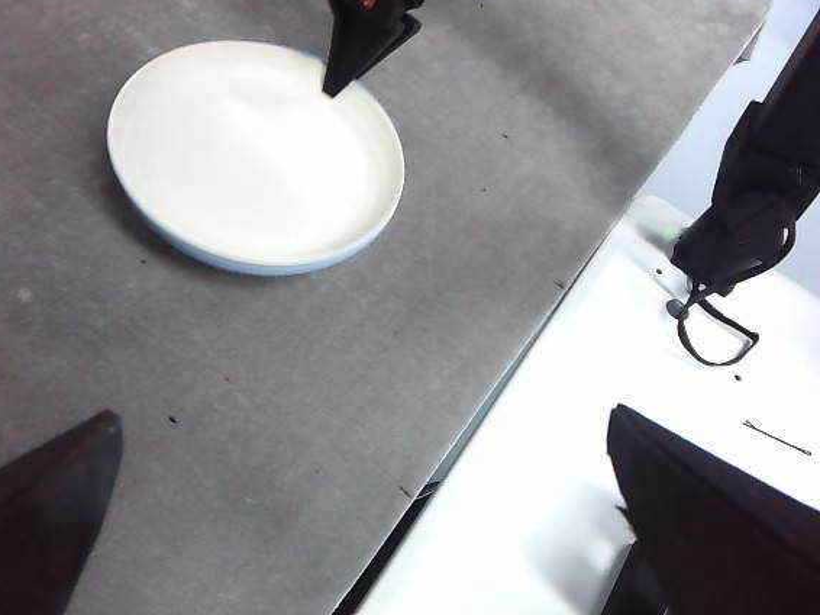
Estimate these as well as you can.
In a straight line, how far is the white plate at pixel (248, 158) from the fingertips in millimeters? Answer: 427
